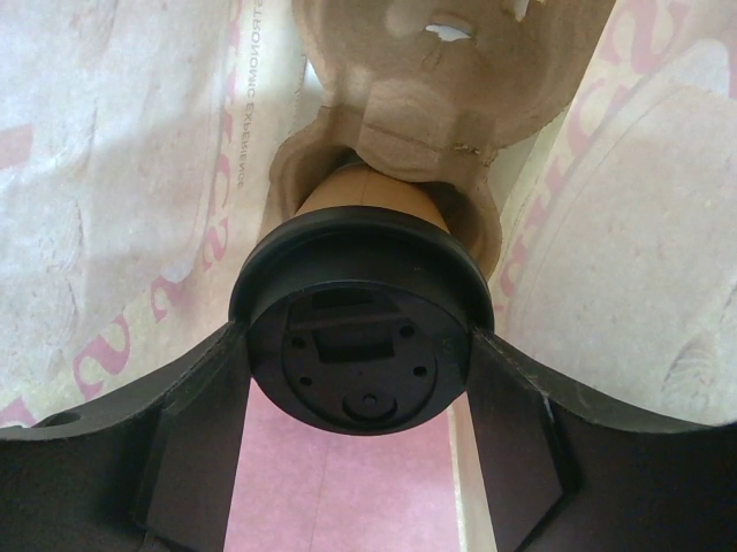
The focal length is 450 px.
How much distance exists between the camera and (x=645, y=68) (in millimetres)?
169

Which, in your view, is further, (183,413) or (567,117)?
(567,117)

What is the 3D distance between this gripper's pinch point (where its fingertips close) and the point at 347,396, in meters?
0.022

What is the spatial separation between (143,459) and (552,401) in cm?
7.1

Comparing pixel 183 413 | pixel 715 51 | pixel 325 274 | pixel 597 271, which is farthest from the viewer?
pixel 597 271

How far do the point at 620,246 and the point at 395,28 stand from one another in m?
0.137

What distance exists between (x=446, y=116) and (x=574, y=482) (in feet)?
0.439

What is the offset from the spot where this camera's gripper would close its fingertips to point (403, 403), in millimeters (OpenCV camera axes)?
(15, 24, 3)

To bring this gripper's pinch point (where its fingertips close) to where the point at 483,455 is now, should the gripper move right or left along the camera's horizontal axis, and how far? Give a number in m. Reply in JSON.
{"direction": "right", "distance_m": 0.035}

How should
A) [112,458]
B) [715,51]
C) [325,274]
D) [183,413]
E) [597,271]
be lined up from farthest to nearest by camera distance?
1. [597,271]
2. [715,51]
3. [325,274]
4. [183,413]
5. [112,458]

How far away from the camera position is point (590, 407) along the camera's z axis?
79 millimetres

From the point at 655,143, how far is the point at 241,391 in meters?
0.183

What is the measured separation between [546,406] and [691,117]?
0.510 ft

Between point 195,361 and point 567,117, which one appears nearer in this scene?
point 195,361

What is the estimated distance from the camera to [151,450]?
0.246 feet

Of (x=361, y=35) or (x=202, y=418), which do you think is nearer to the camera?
(x=202, y=418)

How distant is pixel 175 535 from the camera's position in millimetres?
85

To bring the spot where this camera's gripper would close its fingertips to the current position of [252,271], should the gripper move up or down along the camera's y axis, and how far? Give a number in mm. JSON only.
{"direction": "up", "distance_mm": 20}

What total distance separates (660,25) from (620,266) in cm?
10.0

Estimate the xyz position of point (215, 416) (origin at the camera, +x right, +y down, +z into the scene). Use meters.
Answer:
(-0.037, 0.033, 0.107)

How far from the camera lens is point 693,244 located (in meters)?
0.197

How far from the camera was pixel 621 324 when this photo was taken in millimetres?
226

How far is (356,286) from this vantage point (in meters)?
0.124

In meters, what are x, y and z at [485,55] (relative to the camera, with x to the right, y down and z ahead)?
(0.042, -0.081, 0.163)

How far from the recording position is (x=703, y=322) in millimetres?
214

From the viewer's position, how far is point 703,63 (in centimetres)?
16.4

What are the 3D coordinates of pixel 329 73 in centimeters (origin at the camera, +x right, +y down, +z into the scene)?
(-1.5, -7.6, 16.7)
